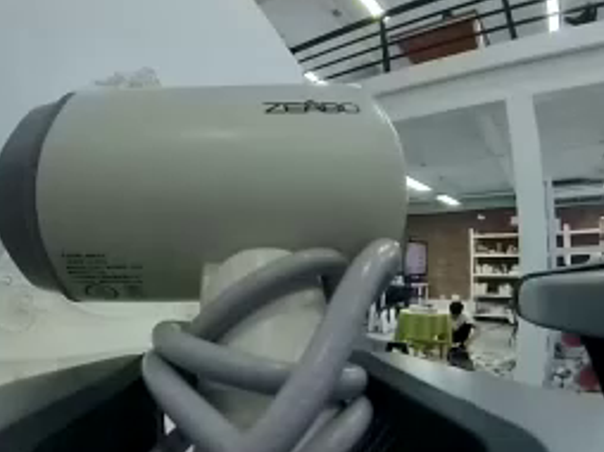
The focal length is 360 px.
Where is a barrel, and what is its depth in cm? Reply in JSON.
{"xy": [196, 193], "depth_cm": 9.7}
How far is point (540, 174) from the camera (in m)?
2.268
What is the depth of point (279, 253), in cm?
9.9
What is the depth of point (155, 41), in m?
1.119
